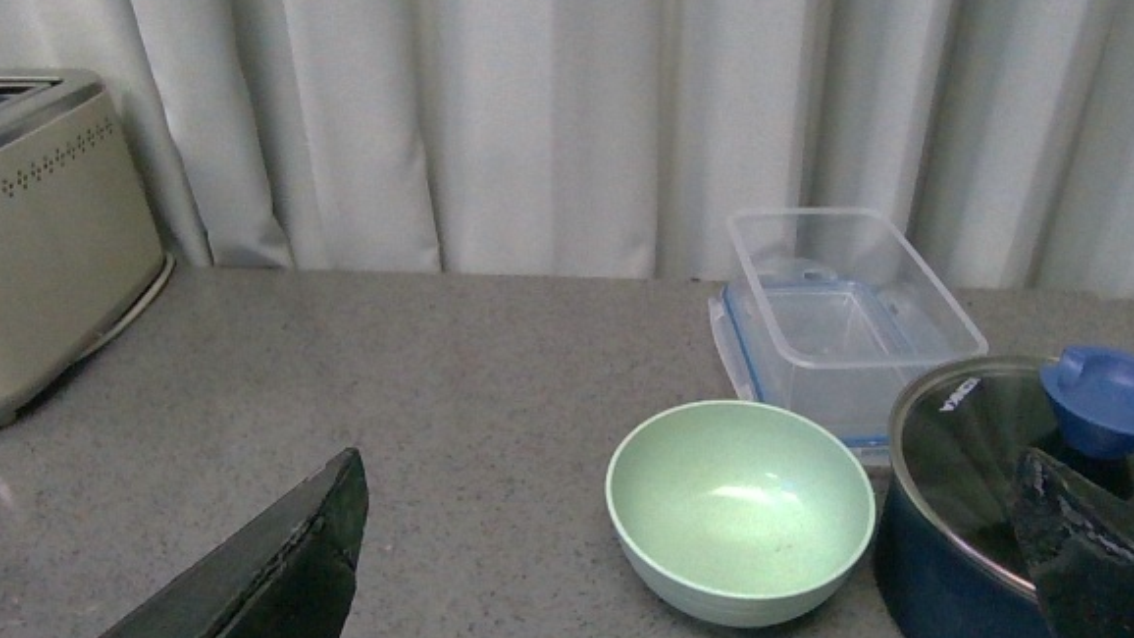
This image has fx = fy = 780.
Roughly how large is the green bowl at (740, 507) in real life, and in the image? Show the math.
Actual size ≈ 12.7 cm
Edge pixels: (611, 514), (874, 514)
Size in pixels = 874 − 611 = 263 px
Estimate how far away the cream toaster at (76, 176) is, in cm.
58.3
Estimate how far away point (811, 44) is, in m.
0.59
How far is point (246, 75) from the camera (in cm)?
62.3
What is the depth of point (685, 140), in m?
0.65
